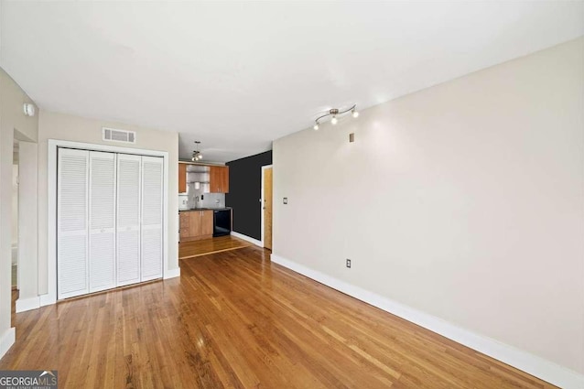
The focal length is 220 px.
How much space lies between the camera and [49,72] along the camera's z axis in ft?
6.46

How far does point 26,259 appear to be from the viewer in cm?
272

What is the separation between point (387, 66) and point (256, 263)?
154 inches

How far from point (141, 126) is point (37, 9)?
2349mm

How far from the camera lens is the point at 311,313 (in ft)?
8.56

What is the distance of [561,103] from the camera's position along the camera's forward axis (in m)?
1.61

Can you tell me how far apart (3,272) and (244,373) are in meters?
2.37

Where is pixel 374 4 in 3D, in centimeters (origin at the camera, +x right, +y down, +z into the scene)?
(48, -111, 126)

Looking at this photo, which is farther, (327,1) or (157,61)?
(157,61)

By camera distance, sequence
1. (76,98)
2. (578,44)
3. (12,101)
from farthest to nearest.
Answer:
(76,98), (12,101), (578,44)

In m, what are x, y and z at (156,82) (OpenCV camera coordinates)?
(-1.34, -1.11, 2.14)

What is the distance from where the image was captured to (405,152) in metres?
2.47

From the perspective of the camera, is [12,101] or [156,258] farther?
[156,258]

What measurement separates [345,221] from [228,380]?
2.20m

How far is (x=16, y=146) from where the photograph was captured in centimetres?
307

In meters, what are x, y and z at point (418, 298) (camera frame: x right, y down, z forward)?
(1.39, 1.15, 2.38)

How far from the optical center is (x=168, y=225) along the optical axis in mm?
3744

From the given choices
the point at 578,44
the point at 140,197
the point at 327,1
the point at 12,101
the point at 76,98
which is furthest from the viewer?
the point at 140,197

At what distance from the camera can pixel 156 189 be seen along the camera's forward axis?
11.8ft

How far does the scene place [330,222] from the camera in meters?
3.36

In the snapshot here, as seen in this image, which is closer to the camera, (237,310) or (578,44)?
(578,44)

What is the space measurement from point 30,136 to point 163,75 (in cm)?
200

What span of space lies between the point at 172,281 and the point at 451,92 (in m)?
4.51
